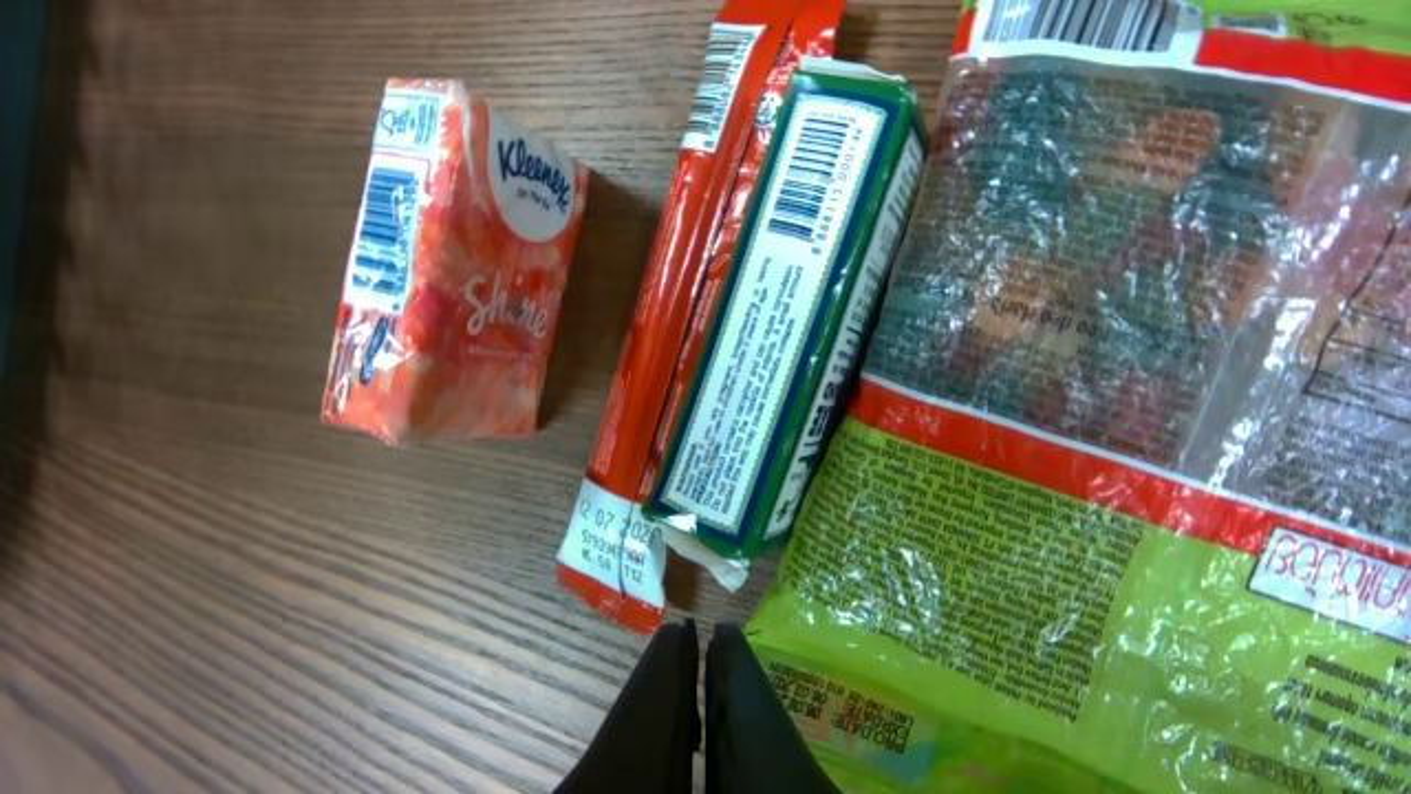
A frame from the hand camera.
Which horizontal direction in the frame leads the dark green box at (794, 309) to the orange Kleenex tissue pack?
left
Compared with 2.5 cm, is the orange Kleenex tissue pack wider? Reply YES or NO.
YES
